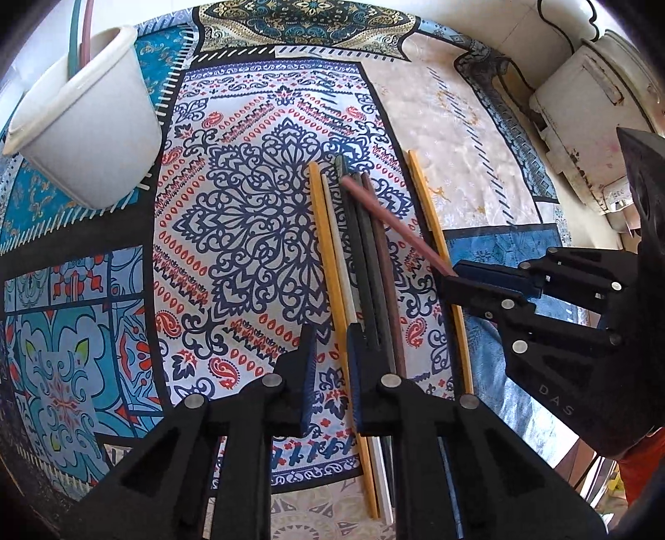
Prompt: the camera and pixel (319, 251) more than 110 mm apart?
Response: yes

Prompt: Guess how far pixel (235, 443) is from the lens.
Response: approximately 5.0 cm

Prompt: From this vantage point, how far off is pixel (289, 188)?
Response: approximately 14.8 cm

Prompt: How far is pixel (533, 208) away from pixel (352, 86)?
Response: approximately 22.1 cm

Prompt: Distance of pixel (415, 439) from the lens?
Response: approximately 5.2 cm

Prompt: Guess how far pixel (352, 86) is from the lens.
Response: approximately 18.5 cm

